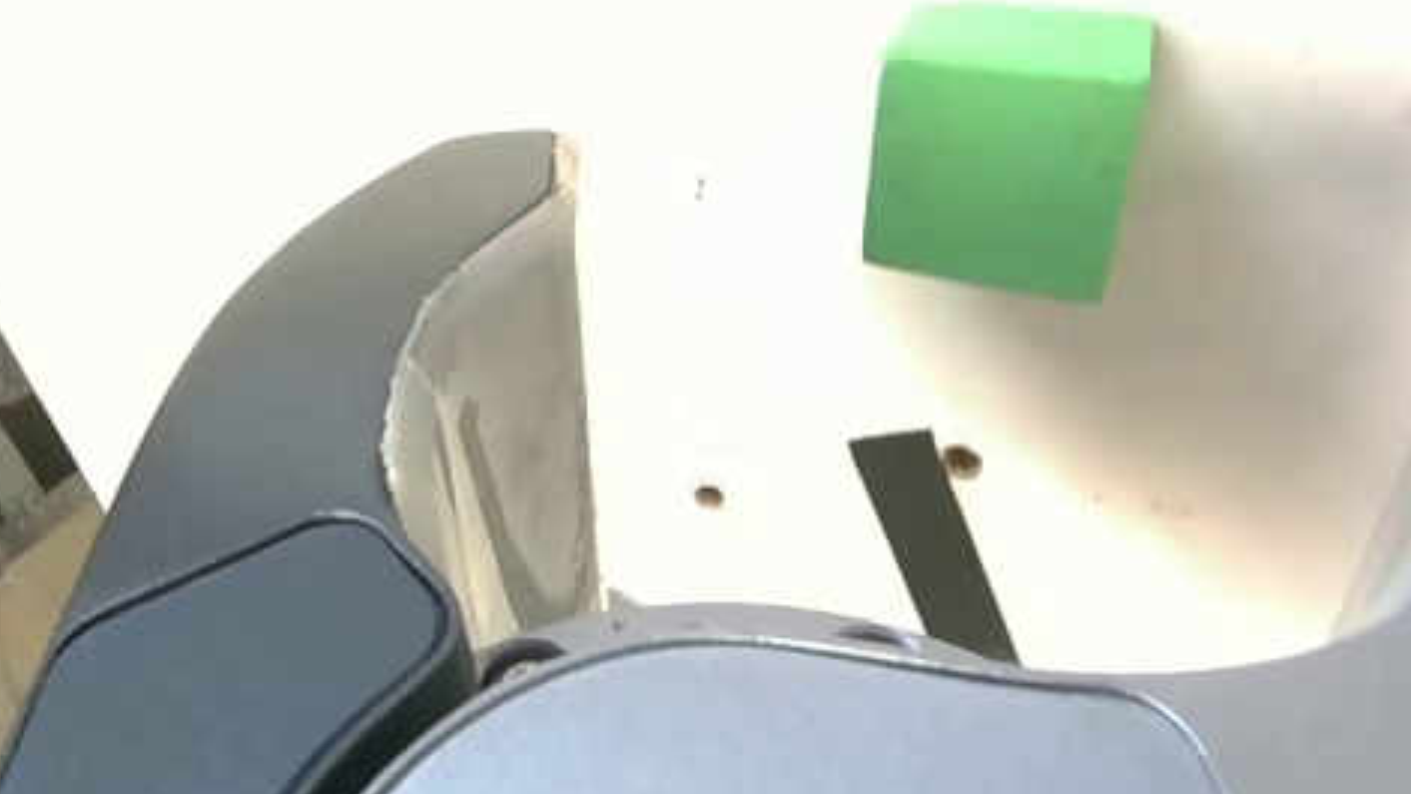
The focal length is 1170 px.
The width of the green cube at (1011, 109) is 4 cm.
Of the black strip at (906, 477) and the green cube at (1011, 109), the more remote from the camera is the black strip.
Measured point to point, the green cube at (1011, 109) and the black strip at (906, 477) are 11 cm apart.
